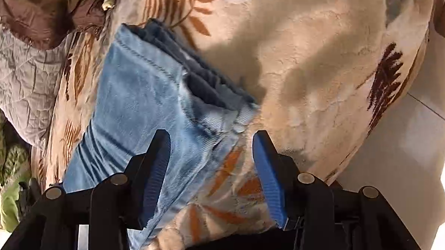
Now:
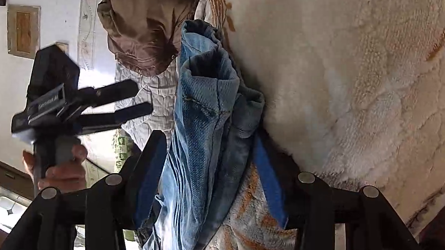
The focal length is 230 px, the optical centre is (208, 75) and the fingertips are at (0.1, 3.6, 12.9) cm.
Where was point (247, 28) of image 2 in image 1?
[229, 37]
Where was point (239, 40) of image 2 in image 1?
[213, 44]
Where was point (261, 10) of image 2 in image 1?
[251, 28]
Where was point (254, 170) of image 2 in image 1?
[235, 153]
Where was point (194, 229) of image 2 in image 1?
[156, 216]
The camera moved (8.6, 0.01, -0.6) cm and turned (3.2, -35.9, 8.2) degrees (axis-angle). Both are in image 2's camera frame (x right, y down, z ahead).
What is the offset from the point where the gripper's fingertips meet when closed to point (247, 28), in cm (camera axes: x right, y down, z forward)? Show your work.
In image 1: (229, 37)
Lens distortion: small
Without the rotation = (229, 37) rotated by (-3.2, 35.9, -8.2) degrees = (399, 25)
Disparity in x = 399 - 247 = 152 px
Pixels from centre = 399 - 208 = 191 px
Depth = (focal length × move right - pixels from centre × move ahead) / disparity = (230 × 8.6 - 191 × (-0.6)) / 152 = (1978 - (-114.6)) / 152 = 2092.6 / 152 = 13.8 cm
Right of the camera = (x - centre x) × depth / focal length = (247 - 208) × 13.8 / 230 = 2.3 cm
Down from the camera = (y - centre y) × depth / focal length = (28 - 75) × 13.8 / 230 = -2.8 cm
From the fingertips = (right, down, depth) - fingertips = (2.3, -2.8, 13.8) - (0.1, 3.6, 12.9) = (2.2, -6.4, 0.9) cm
If I closed now, would that point be between the fingertips? no
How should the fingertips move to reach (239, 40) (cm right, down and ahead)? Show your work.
In image 1: (213, 44)
Lens distortion: small
Without the rotation = (213, 44) rotated by (-3.2, 35.9, -8.2) degrees = (376, 39)
Disparity in x = 376 - 239 = 137 px
Pixels from centre = 376 - 208 = 168 px
Depth = (focal length × move right - pixels from centre × move ahead) / disparity = (230 × 8.6 - 168 × (-0.6)) / 137 = (1978 - (-100.8)) / 137 = 2078.8 / 137 = 15.2 cm
Right of the camera = (x - centre x) × depth / focal length = (239 - 208) × 15.2 / 230 = 2.0 cm
Down from the camera = (y - centre y) × depth / focal length = (40 - 75) × 15.2 / 230 = -2.3 cm
From the fingertips = (right, down, depth) - fingertips = (2.0, -2.3, 15.2) - (0.1, 3.6, 12.9) = (1.9, -5.9, 2.3) cm
If I closed now, would that point be between the fingertips? no
